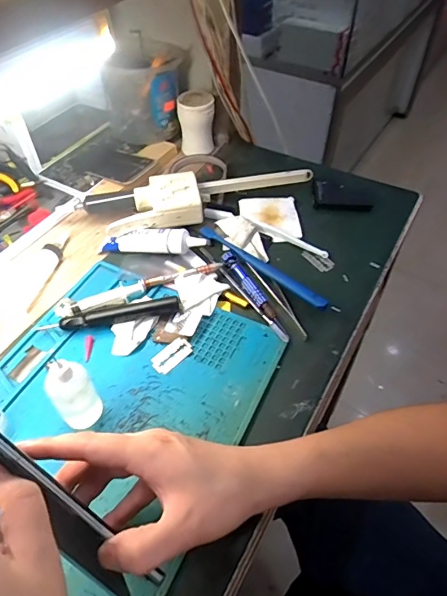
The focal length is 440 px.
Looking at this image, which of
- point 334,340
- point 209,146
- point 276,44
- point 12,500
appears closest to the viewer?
point 12,500

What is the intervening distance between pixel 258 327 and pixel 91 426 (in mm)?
193

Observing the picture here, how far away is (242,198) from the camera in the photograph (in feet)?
1.975

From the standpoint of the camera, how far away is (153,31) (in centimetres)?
67.0

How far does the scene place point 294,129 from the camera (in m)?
1.401

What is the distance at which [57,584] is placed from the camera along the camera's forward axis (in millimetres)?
213

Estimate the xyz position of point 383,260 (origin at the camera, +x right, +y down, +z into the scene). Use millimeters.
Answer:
(196, -46, 534)

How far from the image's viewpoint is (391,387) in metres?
1.314

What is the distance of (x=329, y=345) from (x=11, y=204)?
0.457m

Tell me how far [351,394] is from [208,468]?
1.062 metres

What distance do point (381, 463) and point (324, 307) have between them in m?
0.180

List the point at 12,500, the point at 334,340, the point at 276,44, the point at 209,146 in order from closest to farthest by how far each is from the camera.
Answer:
the point at 12,500, the point at 334,340, the point at 209,146, the point at 276,44

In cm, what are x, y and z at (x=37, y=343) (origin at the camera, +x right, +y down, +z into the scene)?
(-19.3, 4.7, 45.4)

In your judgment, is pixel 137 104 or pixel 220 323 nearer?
pixel 220 323

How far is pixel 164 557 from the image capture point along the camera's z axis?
0.249m

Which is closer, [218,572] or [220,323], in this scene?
[218,572]

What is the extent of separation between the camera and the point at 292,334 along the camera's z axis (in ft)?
1.516

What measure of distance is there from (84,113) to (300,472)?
0.716 m

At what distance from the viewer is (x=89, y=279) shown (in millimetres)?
513

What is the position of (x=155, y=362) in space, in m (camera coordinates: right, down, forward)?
(-0.068, 0.065, 0.443)

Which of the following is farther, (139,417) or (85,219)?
(85,219)

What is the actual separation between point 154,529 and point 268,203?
0.438 metres

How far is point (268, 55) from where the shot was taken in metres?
1.299
